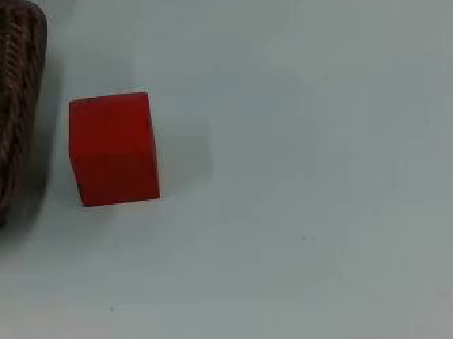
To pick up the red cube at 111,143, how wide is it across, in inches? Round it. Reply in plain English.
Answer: The real width of the red cube at 111,143 is roughly 2in.
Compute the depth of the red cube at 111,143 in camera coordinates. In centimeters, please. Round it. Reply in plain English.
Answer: The depth of the red cube at 111,143 is 48cm.
